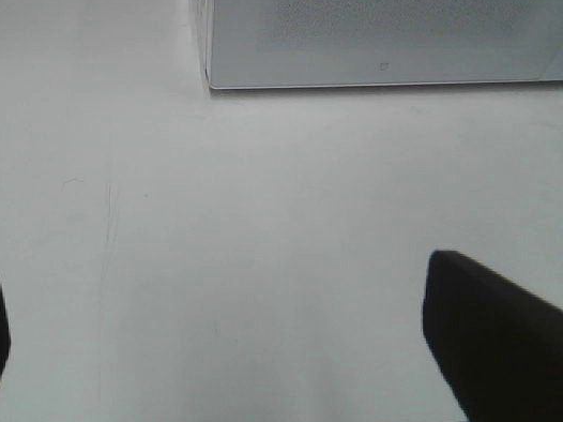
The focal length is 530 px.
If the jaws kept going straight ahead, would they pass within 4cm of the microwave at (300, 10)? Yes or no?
No.
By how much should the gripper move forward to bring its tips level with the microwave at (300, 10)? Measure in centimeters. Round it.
38cm.
